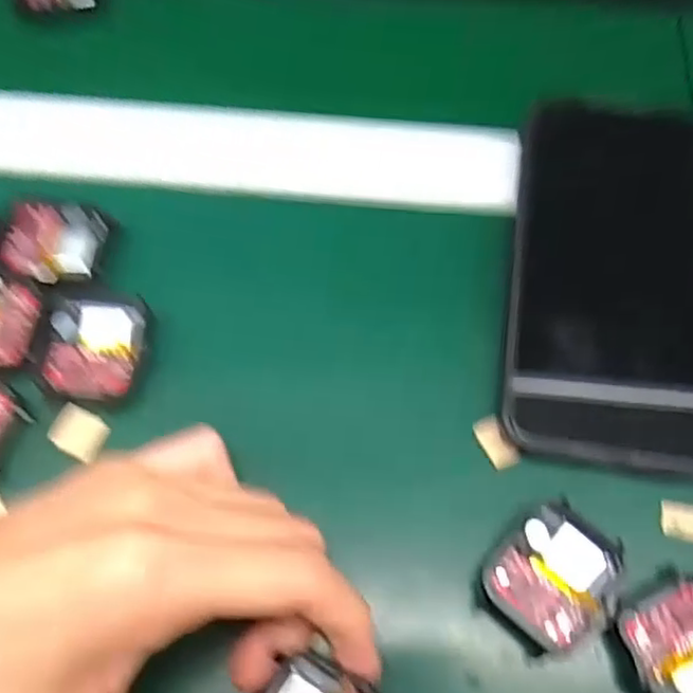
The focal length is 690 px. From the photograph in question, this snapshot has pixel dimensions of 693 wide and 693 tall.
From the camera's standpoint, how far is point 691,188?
29.0cm

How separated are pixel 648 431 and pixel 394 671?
0.122 metres

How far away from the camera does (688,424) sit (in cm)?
24.9

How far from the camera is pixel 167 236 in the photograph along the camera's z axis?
11.30 inches

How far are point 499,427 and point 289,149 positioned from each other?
15.6cm

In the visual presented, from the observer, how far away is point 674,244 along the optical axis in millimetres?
276

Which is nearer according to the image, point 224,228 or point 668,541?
point 668,541

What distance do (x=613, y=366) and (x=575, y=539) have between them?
0.217 ft

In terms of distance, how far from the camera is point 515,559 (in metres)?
0.231

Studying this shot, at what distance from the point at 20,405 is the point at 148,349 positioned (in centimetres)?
5.1

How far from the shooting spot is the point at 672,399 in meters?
0.251

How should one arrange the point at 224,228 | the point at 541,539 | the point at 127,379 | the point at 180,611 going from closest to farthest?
the point at 180,611, the point at 541,539, the point at 127,379, the point at 224,228

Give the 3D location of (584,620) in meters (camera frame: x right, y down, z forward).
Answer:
(0.077, 0.089, 0.223)

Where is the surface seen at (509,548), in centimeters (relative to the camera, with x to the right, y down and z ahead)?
(5.5, 6.9, 23.2)

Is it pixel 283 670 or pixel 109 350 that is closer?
pixel 283 670

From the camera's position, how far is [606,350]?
0.853 feet

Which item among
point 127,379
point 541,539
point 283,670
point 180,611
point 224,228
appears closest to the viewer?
point 180,611

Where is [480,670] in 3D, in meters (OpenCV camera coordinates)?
(0.044, 0.106, 0.223)

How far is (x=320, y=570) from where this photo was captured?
0.194 meters

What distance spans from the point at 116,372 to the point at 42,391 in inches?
1.13

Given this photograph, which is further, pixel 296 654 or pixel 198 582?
pixel 296 654

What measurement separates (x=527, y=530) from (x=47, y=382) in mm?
181

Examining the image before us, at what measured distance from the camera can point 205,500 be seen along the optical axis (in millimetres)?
200
